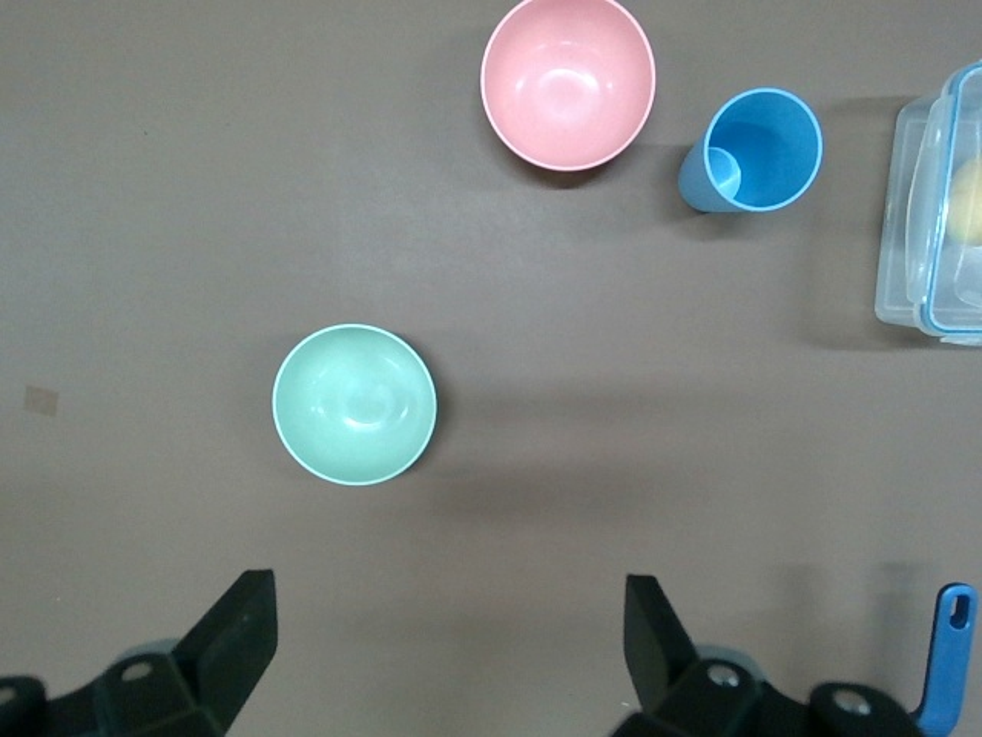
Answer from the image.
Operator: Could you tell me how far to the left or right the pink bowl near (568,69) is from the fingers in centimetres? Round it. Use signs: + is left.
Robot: -7
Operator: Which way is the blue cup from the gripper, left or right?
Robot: right
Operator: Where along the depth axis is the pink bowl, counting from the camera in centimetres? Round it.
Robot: 48
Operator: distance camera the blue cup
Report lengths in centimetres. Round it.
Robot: 48
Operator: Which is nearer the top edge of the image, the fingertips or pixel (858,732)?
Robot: the fingertips
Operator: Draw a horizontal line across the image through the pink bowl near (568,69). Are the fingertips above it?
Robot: no
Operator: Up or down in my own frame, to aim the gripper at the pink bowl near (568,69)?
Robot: up
